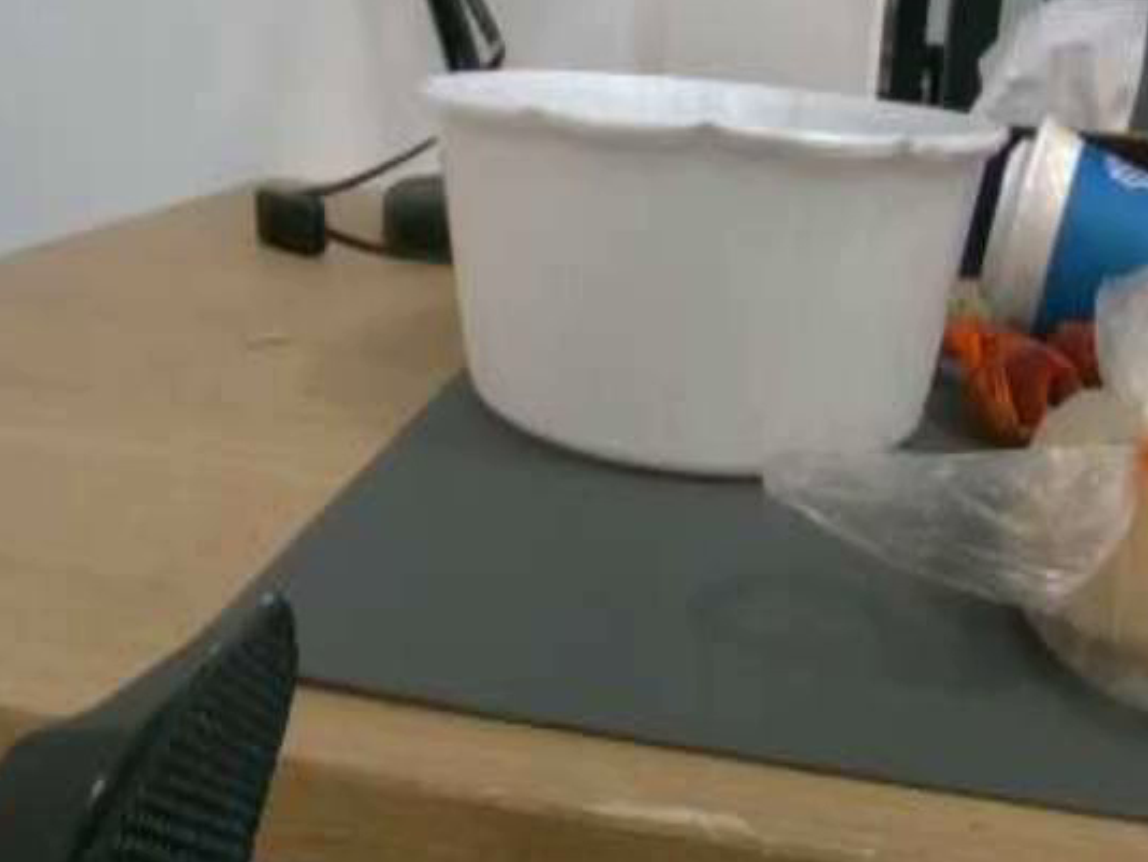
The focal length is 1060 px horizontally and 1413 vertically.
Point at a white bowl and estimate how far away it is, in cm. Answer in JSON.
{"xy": [701, 265], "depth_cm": 33.5}
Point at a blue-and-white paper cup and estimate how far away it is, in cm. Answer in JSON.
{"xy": [1116, 233], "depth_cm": 49.7}
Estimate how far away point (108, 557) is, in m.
0.304
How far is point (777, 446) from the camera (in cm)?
36.5
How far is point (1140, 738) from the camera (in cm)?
24.9
